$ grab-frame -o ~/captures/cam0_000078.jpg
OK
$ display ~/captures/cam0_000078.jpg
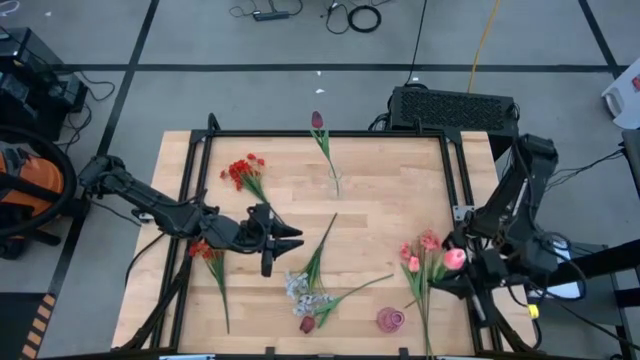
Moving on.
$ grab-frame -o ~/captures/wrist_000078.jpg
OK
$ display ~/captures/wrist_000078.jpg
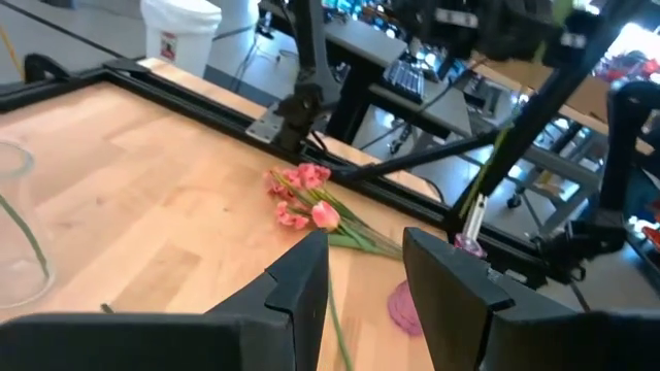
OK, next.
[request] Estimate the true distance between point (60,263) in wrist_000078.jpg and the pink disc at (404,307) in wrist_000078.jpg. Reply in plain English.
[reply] The distance separating point (60,263) in wrist_000078.jpg and the pink disc at (404,307) in wrist_000078.jpg is roughly 16.2 inches.
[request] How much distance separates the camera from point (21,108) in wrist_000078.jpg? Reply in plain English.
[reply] The distance between the lens and point (21,108) in wrist_000078.jpg is 19.7 inches.
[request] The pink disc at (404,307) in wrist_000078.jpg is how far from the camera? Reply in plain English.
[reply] In camera coordinates, the pink disc at (404,307) in wrist_000078.jpg has a depth of 18.2 inches.
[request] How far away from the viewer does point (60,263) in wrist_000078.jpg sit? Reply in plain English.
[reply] Point (60,263) in wrist_000078.jpg lies at roughly 13.7 inches from the camera.
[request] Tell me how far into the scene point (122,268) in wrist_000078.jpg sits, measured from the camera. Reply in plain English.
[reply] The photo places point (122,268) in wrist_000078.jpg at a depth of 14.5 inches.
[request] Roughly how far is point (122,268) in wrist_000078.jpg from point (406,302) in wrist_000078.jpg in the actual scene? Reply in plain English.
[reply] The distance separating point (122,268) in wrist_000078.jpg and point (406,302) in wrist_000078.jpg is roughly 14.1 inches.
